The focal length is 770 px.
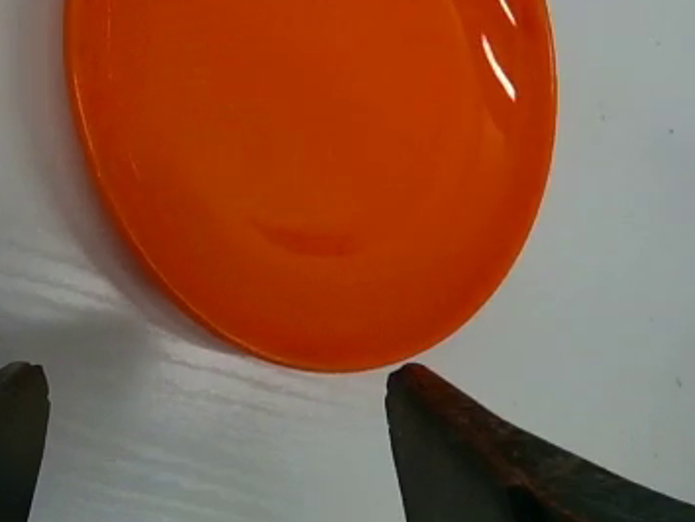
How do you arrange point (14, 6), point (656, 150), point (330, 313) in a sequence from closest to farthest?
1. point (14, 6)
2. point (330, 313)
3. point (656, 150)

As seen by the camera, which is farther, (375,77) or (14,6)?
(375,77)

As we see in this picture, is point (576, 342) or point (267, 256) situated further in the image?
point (576, 342)

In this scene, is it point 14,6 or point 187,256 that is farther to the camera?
point 187,256

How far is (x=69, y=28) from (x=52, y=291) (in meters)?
0.057

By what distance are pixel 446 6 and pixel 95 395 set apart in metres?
0.147

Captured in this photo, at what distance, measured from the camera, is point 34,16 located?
6.43 inches

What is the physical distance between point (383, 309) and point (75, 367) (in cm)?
8.7

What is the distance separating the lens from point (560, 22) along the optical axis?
0.893ft

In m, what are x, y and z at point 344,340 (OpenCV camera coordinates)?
(-0.001, 0.021, 0.207)

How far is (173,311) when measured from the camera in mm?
183

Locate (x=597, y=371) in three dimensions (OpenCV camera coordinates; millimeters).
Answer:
(88, 40, 285)

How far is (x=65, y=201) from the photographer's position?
0.549ft

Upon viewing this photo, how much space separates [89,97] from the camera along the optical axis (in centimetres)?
16.5

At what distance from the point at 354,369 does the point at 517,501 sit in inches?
4.56

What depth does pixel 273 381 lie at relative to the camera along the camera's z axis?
7.92 inches

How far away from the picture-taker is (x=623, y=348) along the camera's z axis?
294 mm

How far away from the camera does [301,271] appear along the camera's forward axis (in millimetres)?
203

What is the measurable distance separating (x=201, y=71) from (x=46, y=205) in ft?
0.165

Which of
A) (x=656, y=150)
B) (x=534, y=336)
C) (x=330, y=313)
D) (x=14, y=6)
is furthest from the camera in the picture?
(x=656, y=150)

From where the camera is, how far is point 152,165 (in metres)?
0.177

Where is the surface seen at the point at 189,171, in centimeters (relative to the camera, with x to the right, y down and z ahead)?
(-3.8, -2.1, 18.3)

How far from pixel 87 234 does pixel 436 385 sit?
0.288ft
